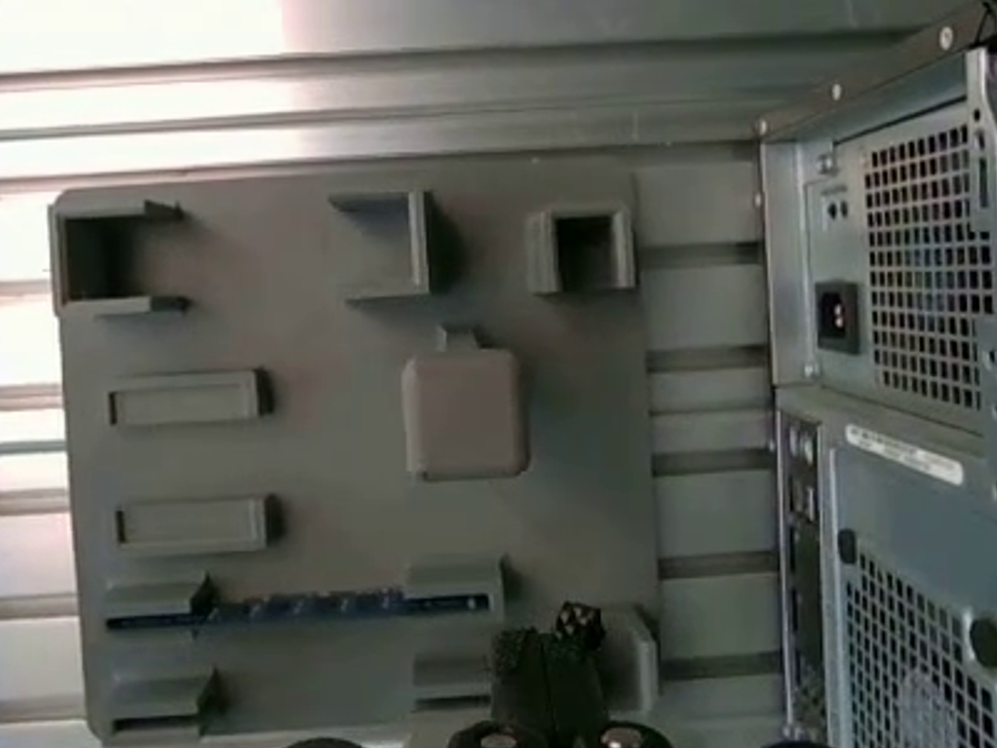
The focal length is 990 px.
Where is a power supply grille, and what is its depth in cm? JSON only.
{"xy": [933, 285], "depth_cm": 27.1}
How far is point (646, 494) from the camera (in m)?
0.375
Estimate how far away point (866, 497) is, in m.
0.292
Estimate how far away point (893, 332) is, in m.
0.299
